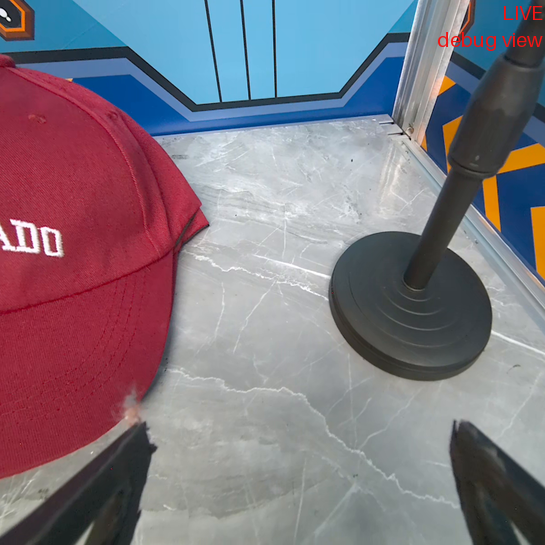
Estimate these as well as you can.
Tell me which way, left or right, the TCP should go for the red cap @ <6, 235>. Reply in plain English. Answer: In the photo, the red cap @ <6, 235> is found to the left of the gripper.
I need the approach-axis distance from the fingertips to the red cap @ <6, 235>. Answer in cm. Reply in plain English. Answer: The gripper's remaining advance to be level with the red cap @ <6, 235> is 8.4 cm.
